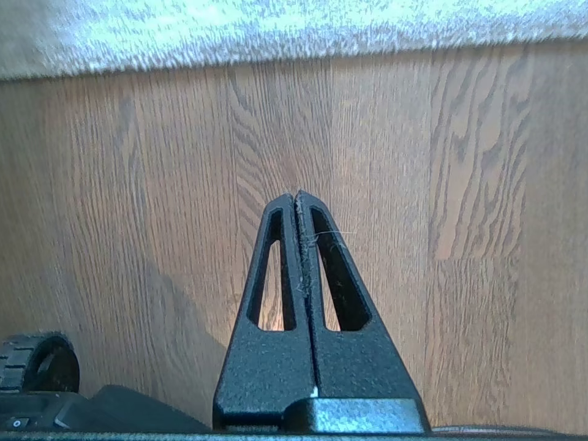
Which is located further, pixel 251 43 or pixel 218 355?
pixel 218 355

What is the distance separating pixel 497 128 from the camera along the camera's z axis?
511mm

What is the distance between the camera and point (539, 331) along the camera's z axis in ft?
1.86

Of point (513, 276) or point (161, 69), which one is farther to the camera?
point (513, 276)

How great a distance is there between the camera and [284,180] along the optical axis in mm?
510

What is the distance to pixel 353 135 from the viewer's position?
502 mm

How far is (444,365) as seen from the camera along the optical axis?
56.7cm

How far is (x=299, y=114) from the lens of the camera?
0.49 metres

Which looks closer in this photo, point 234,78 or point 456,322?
point 234,78

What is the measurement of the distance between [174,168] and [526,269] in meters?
0.48

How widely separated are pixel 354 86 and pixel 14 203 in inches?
18.53

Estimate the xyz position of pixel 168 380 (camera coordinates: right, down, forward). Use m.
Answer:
(-0.184, 0.233, 0.560)

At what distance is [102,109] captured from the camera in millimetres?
482

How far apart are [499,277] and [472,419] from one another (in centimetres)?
21.5

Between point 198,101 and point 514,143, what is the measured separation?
399 millimetres

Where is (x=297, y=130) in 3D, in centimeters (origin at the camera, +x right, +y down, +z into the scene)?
(0.4, -11.2, 49.9)

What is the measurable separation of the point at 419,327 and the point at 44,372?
48.7 cm

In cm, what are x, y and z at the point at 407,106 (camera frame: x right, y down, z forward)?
(13.8, -14.0, 49.8)

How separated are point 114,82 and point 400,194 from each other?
1.272ft

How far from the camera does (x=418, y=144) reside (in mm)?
508

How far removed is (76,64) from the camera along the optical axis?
0.46 metres
